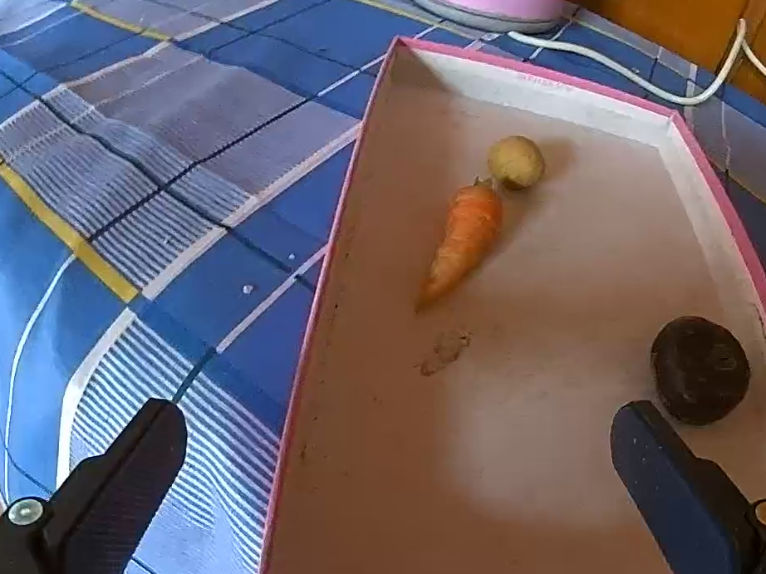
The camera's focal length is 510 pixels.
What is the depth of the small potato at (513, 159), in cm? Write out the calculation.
True size ≈ 2.6 cm
Edges: (496, 142), (536, 182)
Size in pixels = √((536 - 496)² + (182 - 142)²) = 57 px
Depth = focal length × true size / size in pixels = 510 × 2.6 / 57 = 23.3 cm
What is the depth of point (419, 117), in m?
0.272
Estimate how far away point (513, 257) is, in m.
0.211
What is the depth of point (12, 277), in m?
0.173
